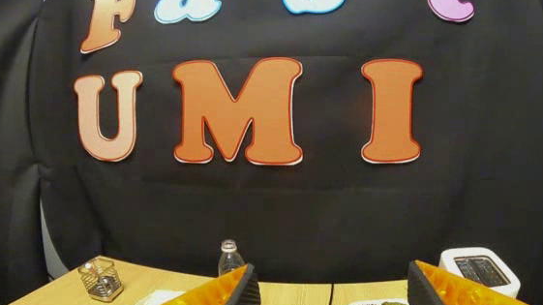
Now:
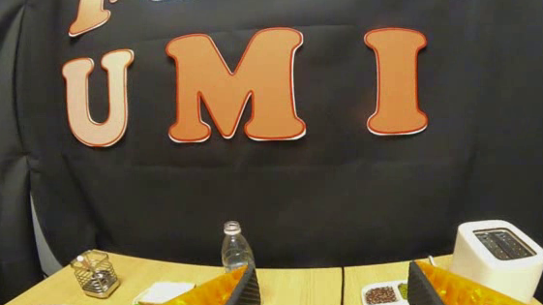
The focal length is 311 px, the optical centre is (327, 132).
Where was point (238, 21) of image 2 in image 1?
[241, 49]
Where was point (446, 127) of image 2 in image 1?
[439, 156]
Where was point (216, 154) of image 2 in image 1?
[218, 175]
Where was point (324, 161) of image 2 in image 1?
[319, 185]
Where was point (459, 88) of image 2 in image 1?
[452, 118]
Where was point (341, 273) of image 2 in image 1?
[330, 289]
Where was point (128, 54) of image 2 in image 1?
[137, 76]
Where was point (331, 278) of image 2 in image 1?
[321, 293]
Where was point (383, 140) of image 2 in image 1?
[376, 168]
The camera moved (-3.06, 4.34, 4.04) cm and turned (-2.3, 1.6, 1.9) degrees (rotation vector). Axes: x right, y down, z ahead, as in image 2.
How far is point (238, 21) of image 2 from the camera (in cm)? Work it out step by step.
Same point in image 1: (241, 49)
Lens distortion: too large to triangulate
Estimated depth ≈ 71.2 cm
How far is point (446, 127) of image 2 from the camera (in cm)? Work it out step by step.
Same point in image 1: (439, 156)
Lens distortion: too large to triangulate
Estimated depth ≈ 74.3 cm
